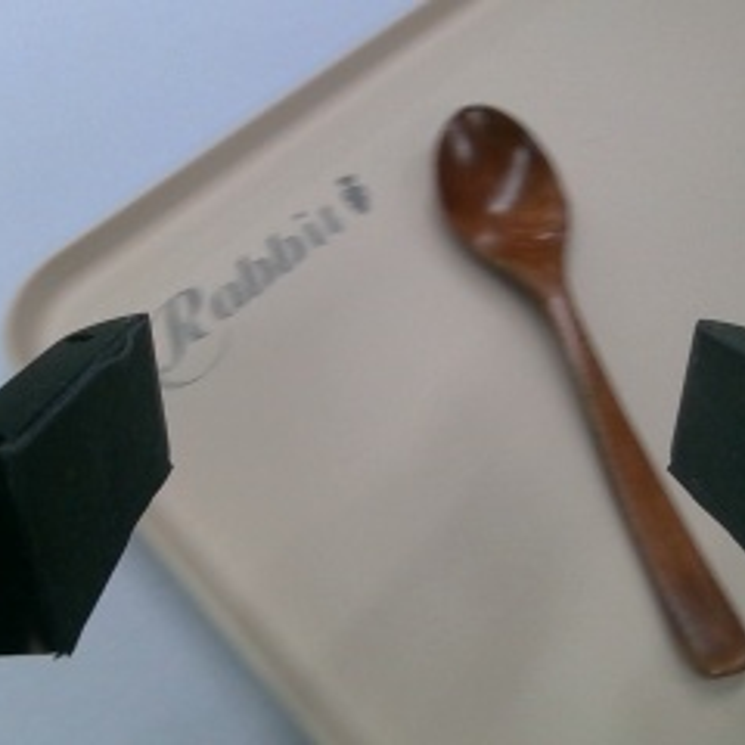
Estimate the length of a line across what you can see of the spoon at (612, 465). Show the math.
Physical span: about 17.8 cm
Edge pixels: (466, 111), (699, 673)
Span in the image = sqrt((699 - 466)^2 + (673 - 111)^2) = 608 px
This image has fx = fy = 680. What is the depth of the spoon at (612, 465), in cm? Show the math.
Depth = focal length * physical span / span in the image = 680 * 17.8 / 608 = 19.9 cm
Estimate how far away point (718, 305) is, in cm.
20.7
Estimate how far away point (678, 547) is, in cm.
16.6
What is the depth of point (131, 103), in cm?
28.1
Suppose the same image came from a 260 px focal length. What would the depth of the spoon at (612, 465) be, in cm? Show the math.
Depth = focal length * physical span / span in the image = 260 * 17.8 / 608 = 7.6 cm
